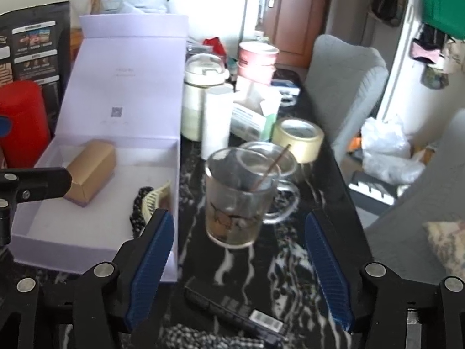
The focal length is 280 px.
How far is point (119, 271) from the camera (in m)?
0.08
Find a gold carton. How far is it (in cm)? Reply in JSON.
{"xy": [92, 171], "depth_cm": 35.3}
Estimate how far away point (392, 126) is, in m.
1.87
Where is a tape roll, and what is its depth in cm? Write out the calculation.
Pixel: (298, 139)
Endpoints: (273, 132), (320, 148)
Apparent size = sqrt((320 - 273)**2 + (148 - 132)**2) = 50 px
True size ~ 9.8 cm
Distance = focal length * true size / apparent size = 280 * 9.8 / 50 = 54.9 cm
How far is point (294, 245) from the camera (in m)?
0.36
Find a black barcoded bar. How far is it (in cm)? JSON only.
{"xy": [237, 312], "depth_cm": 24.4}
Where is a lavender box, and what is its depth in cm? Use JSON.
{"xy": [86, 253], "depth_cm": 25.2}
